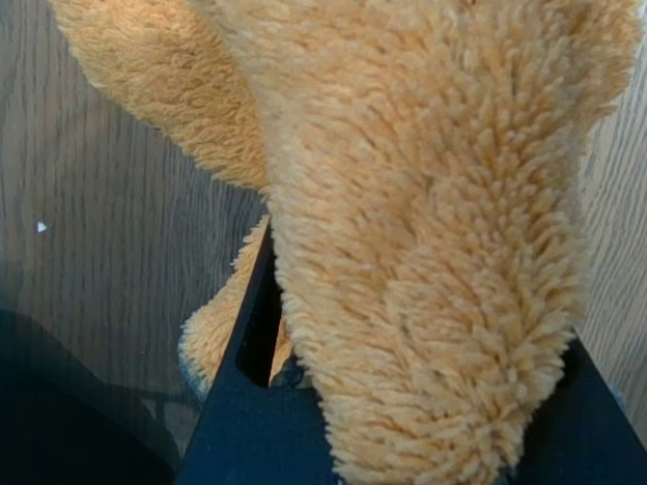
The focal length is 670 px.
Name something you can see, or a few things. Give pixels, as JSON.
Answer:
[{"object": "cloth", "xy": [412, 141]}]

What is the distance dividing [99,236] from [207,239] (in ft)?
0.27

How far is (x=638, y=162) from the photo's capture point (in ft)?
1.47

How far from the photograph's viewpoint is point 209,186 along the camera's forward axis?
47.2 cm

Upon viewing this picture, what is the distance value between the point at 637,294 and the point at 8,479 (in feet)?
1.42

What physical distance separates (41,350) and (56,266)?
0.08 metres

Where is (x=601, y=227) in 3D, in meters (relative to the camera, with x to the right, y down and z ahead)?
(0.197, -0.012, 0.470)

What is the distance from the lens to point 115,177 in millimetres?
472

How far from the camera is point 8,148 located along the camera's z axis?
0.47m

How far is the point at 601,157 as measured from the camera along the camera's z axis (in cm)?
44.8

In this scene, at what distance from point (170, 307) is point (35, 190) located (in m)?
0.13

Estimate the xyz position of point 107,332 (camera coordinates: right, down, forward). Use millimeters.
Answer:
(-170, 69, 529)

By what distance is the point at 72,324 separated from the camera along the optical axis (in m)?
0.53

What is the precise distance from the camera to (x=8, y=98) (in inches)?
17.81

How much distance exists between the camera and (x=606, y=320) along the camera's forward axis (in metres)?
0.50
